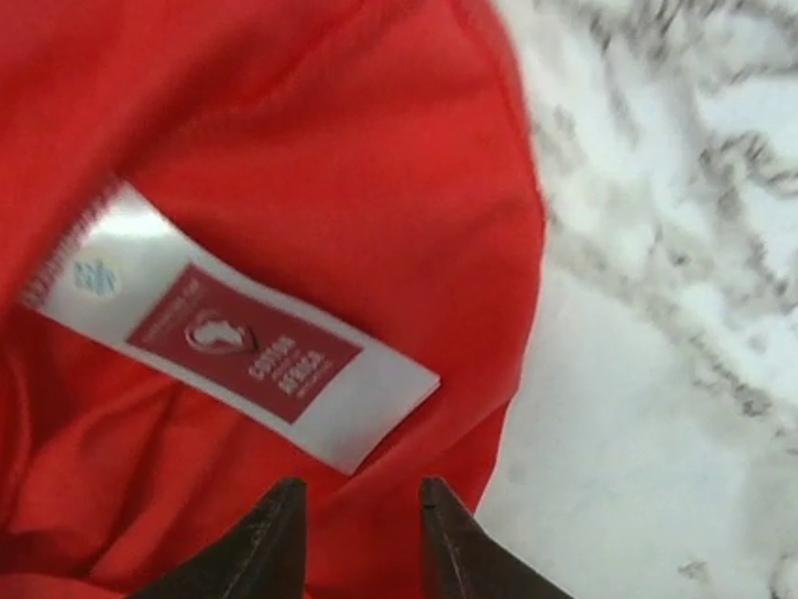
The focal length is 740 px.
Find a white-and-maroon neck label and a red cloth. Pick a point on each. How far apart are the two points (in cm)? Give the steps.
White-and-maroon neck label: at (130, 281), depth ≈ 13.3 cm
Red cloth: at (308, 102), depth ≈ 13.4 cm
Offset across the image ≈ 4.6 cm
Depth offset = 13.4 - 13.3 = 0.1 cm
Distance = √(offset across the image² + depth offset²) = √(4.6² + 0.1²) = 4.6 cm
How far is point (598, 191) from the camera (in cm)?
16.5
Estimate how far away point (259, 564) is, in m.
0.098
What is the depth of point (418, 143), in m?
0.142
